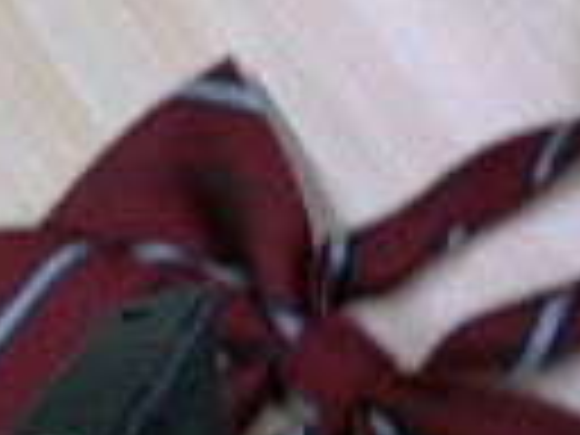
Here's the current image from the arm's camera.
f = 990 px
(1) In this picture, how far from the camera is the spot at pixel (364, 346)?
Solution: 170 mm or so.
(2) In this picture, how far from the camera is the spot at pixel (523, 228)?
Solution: 190 mm or so.
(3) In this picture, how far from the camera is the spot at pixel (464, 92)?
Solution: 203 mm or so.
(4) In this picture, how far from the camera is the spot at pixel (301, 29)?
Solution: 213 mm or so.
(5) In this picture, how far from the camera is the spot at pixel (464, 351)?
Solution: 174 mm or so.
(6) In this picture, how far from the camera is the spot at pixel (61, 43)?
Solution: 217 mm or so.
